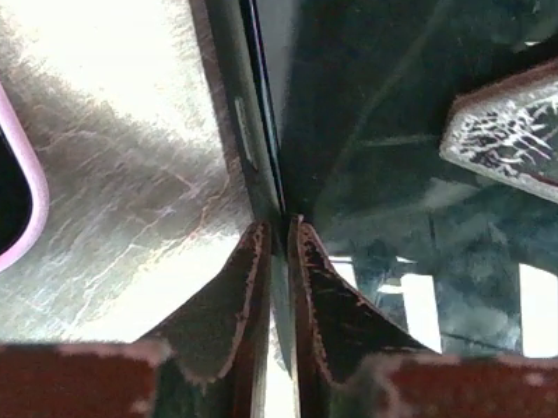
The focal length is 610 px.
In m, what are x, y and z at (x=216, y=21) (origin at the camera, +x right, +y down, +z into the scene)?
(-0.013, -0.040, 0.125)

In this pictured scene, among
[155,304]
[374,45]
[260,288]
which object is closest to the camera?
[260,288]

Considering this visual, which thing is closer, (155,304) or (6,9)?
(6,9)

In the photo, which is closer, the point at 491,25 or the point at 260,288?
the point at 260,288

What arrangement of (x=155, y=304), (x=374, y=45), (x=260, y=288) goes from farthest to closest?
(x=155, y=304)
(x=374, y=45)
(x=260, y=288)

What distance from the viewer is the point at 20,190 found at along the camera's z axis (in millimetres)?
108

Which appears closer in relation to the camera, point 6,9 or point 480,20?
point 6,9

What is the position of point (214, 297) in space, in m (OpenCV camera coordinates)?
(-0.010, 0.014, 0.098)

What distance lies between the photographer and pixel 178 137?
0.445 feet

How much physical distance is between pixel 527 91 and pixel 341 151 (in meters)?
0.043

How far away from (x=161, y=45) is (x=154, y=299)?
6.2cm

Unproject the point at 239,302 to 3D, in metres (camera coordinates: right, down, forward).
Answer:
(-0.006, 0.014, 0.096)

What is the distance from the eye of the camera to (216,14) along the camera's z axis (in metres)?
0.123

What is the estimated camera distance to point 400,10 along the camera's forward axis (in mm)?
125

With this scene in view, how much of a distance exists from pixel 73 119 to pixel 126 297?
46 mm

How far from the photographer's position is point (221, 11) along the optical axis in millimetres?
121

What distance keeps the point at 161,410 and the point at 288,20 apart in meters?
0.100

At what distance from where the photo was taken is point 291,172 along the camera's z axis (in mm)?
140

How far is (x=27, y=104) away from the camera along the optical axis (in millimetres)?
114

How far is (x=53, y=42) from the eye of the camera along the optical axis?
11.2cm

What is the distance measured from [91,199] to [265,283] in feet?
0.148

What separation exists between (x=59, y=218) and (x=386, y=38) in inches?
3.12

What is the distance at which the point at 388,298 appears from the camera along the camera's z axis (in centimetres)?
16.8
